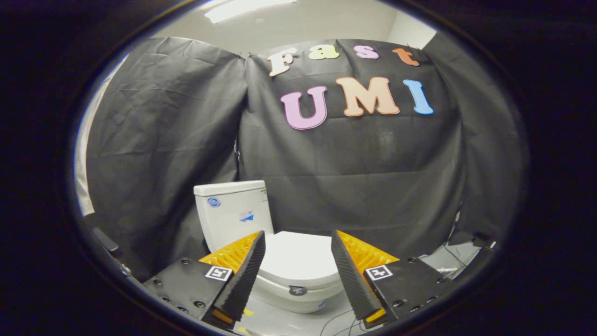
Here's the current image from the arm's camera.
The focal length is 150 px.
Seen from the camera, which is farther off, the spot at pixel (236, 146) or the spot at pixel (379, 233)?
the spot at pixel (236, 146)
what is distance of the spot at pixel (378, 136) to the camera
74.9 centimetres
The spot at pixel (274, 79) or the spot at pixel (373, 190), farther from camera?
the spot at pixel (274, 79)
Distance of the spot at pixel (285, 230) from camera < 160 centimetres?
yes
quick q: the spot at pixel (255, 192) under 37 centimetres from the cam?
no
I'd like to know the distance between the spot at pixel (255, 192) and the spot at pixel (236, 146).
49.5 centimetres
